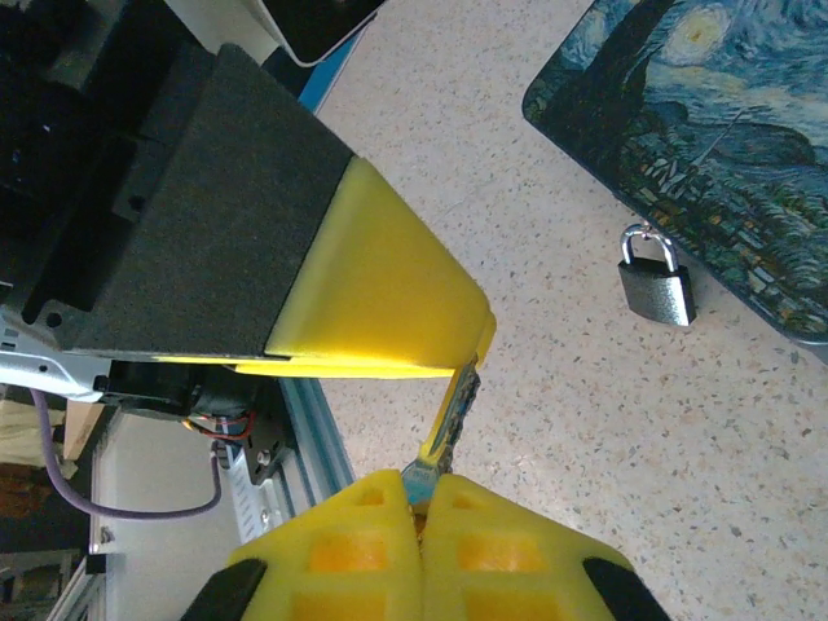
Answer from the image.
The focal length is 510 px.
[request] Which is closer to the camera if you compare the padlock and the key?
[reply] The key.
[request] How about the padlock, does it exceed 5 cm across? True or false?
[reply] False.
